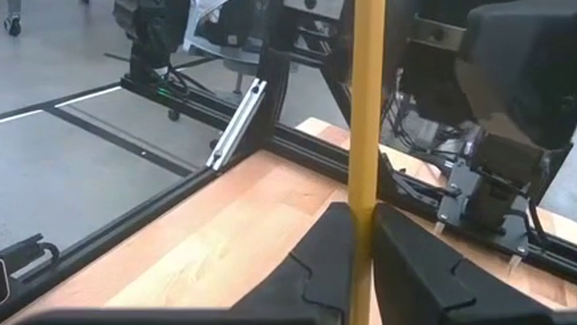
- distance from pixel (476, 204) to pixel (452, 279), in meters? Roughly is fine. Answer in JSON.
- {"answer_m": 0.56}
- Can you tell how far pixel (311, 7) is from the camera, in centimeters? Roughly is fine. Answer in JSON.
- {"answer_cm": 20}
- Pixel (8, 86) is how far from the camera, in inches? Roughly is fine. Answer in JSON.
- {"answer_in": 107}
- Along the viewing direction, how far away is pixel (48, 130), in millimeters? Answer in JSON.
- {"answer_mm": 2399}
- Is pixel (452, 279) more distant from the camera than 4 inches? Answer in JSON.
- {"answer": false}
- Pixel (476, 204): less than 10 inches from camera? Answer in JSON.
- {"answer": false}
